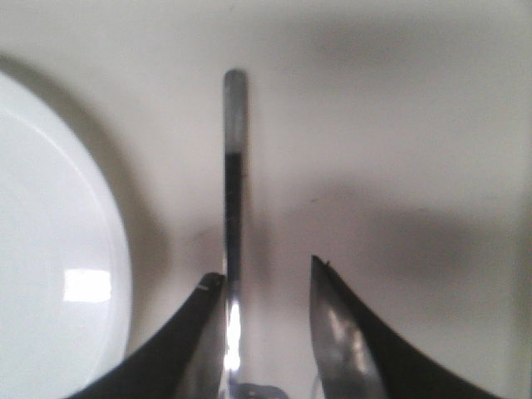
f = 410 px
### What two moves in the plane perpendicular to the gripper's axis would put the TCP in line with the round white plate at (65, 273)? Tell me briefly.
Go 8.4 cm left and 2.0 cm down.

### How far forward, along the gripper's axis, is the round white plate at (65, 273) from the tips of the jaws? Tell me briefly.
4.7 cm or so.

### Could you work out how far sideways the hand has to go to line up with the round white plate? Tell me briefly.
Estimate: 8.4 cm left.

